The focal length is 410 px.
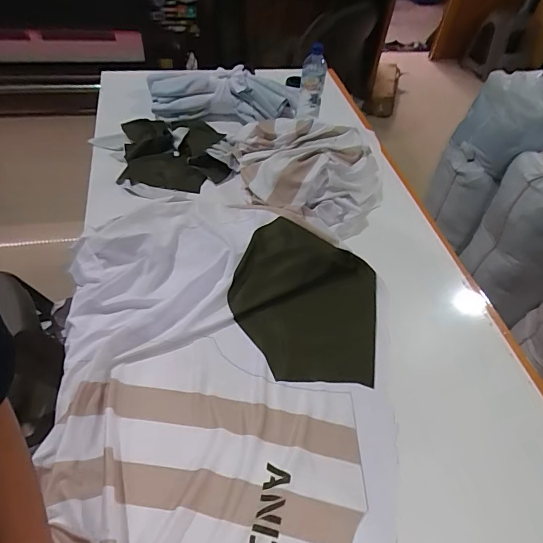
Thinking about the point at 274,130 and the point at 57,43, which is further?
the point at 57,43

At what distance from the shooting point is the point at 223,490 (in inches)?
22.08

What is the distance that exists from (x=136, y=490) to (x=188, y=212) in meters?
0.539

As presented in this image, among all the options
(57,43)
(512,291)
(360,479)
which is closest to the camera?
(360,479)

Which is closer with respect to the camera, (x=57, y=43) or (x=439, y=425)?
(x=439, y=425)

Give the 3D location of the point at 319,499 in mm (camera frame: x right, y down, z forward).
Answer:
(67, 315, 564)

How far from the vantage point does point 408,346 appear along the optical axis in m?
0.770

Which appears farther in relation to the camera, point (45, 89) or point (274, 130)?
point (45, 89)

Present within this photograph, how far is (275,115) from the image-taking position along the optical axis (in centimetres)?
113.7

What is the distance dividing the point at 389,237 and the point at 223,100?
582 mm

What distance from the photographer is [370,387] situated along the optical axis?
67.9cm

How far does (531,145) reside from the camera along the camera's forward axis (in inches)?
49.70

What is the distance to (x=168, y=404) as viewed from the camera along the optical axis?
0.639 meters

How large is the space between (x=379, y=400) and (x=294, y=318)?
20.0cm

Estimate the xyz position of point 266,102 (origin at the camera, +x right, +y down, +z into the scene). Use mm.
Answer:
(-13, -469, 1131)

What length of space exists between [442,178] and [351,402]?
1.211 metres

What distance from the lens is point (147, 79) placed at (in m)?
1.416

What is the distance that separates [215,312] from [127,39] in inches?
84.93

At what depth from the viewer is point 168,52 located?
7.220ft

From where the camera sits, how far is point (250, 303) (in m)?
0.760

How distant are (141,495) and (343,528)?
277 mm

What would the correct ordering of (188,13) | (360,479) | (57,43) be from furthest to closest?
(57,43), (188,13), (360,479)

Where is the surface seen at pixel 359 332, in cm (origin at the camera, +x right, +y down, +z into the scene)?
(15.9, 11.1, 73.5)
